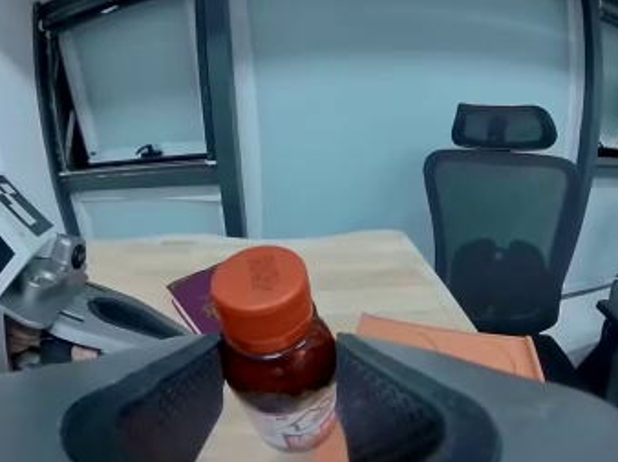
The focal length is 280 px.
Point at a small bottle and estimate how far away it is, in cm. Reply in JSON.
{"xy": [278, 349], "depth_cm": 9.4}
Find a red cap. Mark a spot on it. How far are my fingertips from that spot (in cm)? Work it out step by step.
Where the fingertips would meet: at (262, 331), depth ~ 10.7 cm
Red cap: at (262, 294), depth ~ 8.9 cm
Forward = object depth - fingertip depth = 8.9 - 10.7 = -1.8 cm
Right of the fingertips ~ 0.1 cm
Down from the fingertips ~ -2.2 cm
Straight-line distance = sqrt(forward**2 + right**2 + down**2) = sqrt((-1.8)**2 + 0.1**2 + (-2.2)**2) = 2.8 cm
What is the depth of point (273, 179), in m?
1.18
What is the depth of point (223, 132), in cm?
103.3
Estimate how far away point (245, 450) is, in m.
0.27
